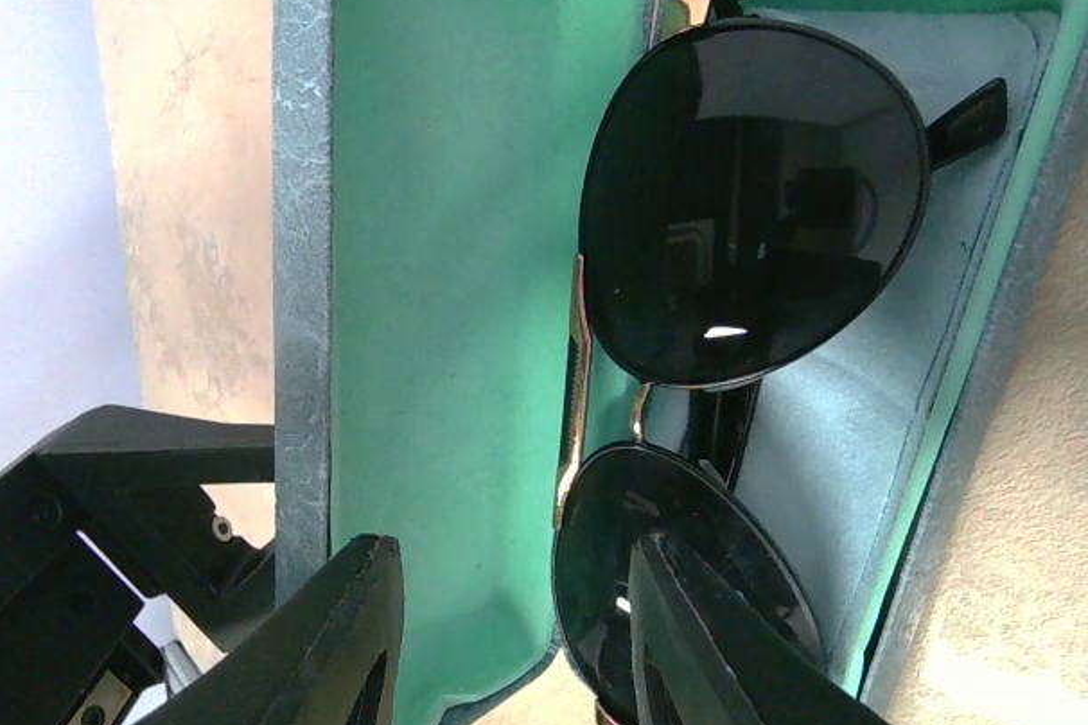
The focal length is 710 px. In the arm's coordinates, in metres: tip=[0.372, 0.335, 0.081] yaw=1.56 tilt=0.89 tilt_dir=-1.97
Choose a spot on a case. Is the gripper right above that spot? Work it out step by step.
Case: pixel (496, 18)
Spot straight below the gripper: (714, 489)
Offset right in the picture ~ -0.027 m
Offset up in the picture ~ 0.080 m
Picture right, in the arm's axes = (cos(yaw), sin(yaw)) = (cos(1.56), sin(1.56)) = (0.011, 1.000)
Picture up, in the arm's axes = (-sin(yaw), cos(yaw)) = (-1.000, 0.011)
Move = offset right * picture right + offset up * picture up = -0.027 * (0.011, 1.000) + 0.080 * (-1.000, 0.011) = (-0.080, -0.026) m
New position = tip + move = (0.372, 0.335) + (-0.080, -0.026) = (0.292, 0.309) m
Length of the move = sqrt((-0.080)**2 + (-0.026)**2) = 0.084 m
Lined up (within 0.02 m)? 0.084 >= 0.02, so no
